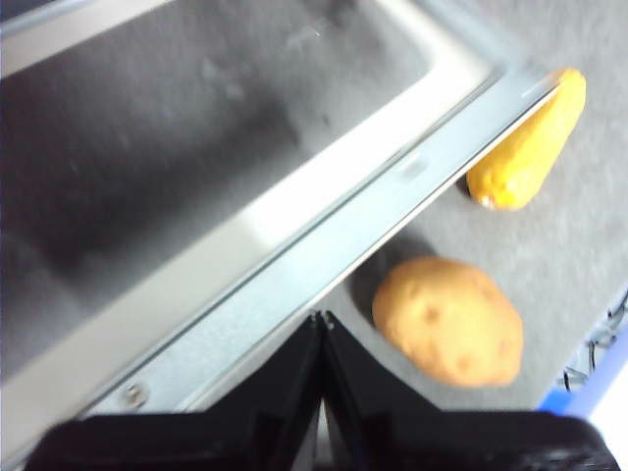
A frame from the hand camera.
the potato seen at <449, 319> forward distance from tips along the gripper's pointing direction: 0.09 m
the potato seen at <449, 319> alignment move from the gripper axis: 0.06 m to the right, 0.05 m down
